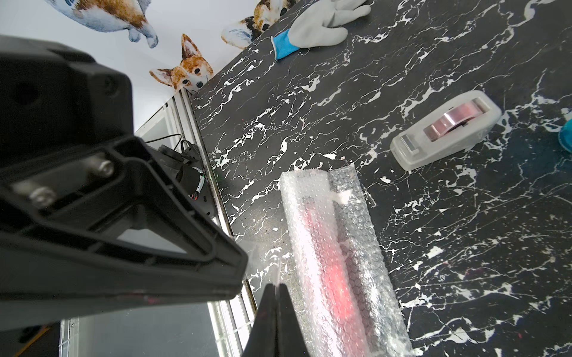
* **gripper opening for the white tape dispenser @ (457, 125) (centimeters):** 6.4
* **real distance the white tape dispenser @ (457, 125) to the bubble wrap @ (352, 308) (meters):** 0.265
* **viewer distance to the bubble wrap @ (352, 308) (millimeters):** 266
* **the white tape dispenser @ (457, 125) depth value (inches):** 10.4
